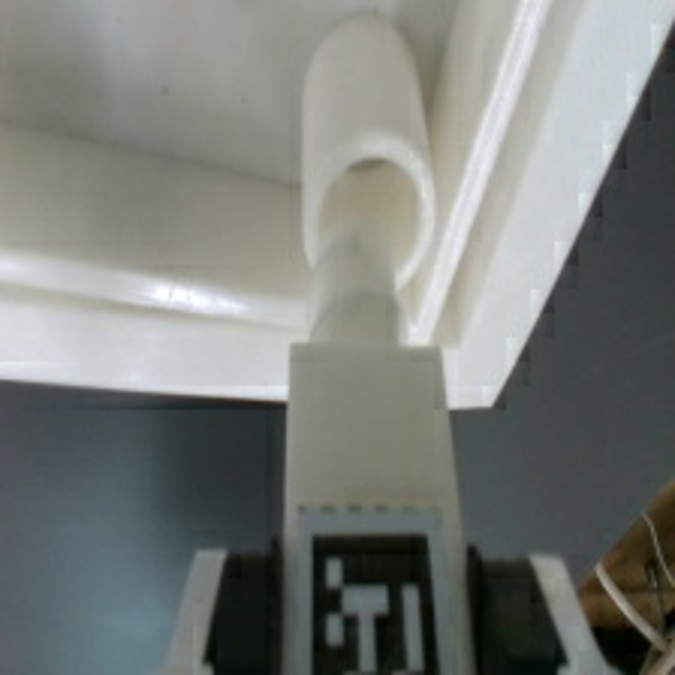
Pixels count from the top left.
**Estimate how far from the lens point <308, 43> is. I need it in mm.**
122

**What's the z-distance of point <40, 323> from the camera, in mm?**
124

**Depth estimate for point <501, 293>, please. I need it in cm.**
13.0

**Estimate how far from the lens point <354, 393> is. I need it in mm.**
80

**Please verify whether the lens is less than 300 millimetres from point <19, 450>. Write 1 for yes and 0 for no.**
1

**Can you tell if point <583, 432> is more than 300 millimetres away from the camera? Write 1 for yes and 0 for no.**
0

